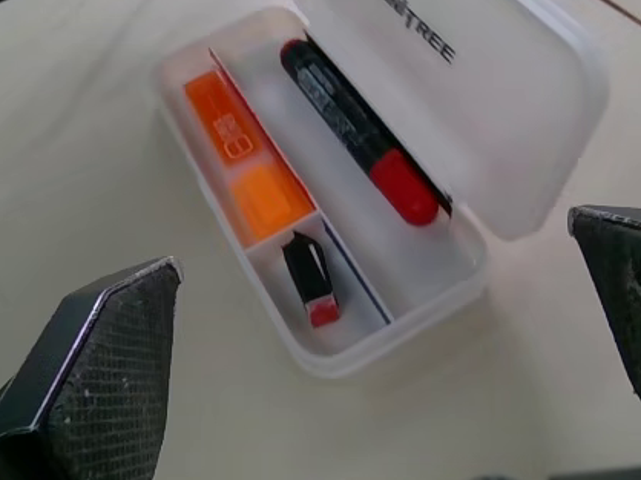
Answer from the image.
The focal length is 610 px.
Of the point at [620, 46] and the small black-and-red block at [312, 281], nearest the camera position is the small black-and-red block at [312, 281].
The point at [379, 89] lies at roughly two hundred eighty millimetres from the camera.
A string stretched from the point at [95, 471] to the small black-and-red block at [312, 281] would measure one hundred seventy-five millimetres.
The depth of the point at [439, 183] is two hundred fifty-four millimetres.
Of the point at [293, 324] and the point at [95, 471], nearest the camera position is the point at [95, 471].
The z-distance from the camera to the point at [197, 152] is two hundred ninety-five millimetres.
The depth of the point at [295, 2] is three hundred twenty-three millimetres.
